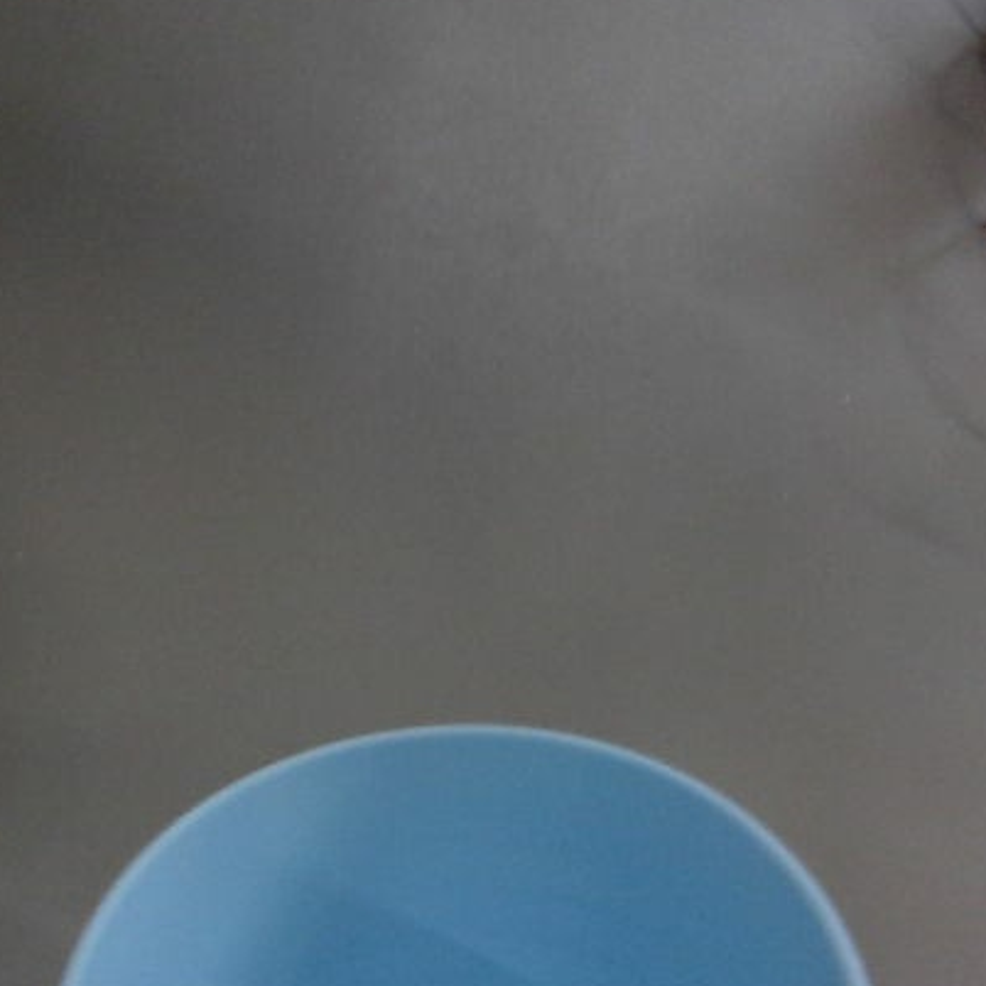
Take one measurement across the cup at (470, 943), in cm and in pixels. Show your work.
True size ≈ 11.0 cm
Endpoints: (79, 943), (852, 943)
Size in the image = 852 - 79 = 773 px
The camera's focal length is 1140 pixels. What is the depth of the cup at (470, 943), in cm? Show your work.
Distance = focal length · true size / size in the image = 1140 · 11.0 / 773 = 16.2 cm
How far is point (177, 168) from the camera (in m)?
0.26
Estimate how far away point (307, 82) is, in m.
0.29
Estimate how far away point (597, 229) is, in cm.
33.7
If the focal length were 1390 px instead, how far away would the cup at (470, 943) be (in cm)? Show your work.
Distance = focal length · true size / size in the image = 1390 · 11.0 / 773 = 19.8 cm
